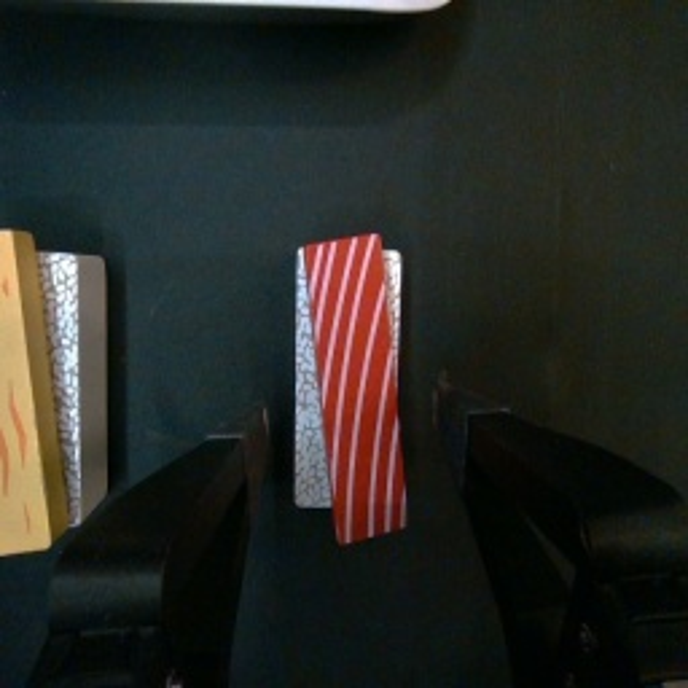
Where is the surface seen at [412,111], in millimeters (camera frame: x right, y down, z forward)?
(21, -56, 132)

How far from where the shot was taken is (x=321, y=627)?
143mm

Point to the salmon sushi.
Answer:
(350, 385)

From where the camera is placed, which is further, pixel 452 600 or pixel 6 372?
pixel 452 600

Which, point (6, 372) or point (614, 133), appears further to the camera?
point (614, 133)

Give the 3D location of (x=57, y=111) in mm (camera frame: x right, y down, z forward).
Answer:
(-83, -51, 120)

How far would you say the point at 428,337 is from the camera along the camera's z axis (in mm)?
139

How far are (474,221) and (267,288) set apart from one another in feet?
0.23

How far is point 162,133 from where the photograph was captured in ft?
0.41

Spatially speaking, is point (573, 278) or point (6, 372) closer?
point (6, 372)

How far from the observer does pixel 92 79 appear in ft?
0.40

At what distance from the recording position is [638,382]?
149 millimetres

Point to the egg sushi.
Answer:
(33, 377)

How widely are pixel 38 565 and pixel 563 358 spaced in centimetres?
17.7

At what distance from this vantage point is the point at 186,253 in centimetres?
12.7

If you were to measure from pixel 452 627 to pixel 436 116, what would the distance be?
13.0 centimetres

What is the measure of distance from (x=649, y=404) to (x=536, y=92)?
0.09 metres

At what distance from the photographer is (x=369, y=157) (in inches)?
5.17

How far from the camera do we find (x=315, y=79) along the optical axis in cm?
12.8
